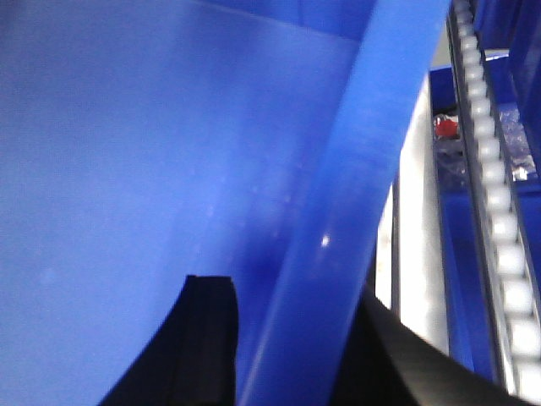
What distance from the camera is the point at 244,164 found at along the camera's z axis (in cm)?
26.3

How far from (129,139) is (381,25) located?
19.2 cm

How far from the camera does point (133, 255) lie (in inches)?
9.74

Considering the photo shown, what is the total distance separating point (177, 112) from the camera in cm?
27.1

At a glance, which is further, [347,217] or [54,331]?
[54,331]

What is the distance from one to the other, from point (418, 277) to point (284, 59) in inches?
8.35

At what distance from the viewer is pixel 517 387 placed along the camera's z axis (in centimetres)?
30.7

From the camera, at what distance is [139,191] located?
253 millimetres

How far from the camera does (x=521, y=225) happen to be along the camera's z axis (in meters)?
0.39

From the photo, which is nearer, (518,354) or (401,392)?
(401,392)

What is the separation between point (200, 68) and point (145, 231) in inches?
4.53

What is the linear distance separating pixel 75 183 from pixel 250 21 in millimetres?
160

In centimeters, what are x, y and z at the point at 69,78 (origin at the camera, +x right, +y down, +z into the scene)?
(-13.3, -7.4, 28.0)

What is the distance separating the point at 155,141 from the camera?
0.26m

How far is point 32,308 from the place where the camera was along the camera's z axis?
0.24m

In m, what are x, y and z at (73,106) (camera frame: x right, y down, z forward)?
(-0.129, -0.055, 0.277)

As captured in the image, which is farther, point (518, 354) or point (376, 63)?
point (518, 354)

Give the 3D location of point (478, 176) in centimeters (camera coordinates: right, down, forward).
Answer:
(21.2, -1.3, 42.8)

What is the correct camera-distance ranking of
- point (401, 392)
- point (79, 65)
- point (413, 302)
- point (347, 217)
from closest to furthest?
point (401, 392) < point (347, 217) < point (79, 65) < point (413, 302)

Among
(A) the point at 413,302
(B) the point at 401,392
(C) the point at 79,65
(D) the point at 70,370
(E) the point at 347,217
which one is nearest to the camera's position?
(B) the point at 401,392

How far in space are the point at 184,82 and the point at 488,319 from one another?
11.96 inches

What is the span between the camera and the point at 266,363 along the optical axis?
82mm

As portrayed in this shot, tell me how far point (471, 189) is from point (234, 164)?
0.28 metres
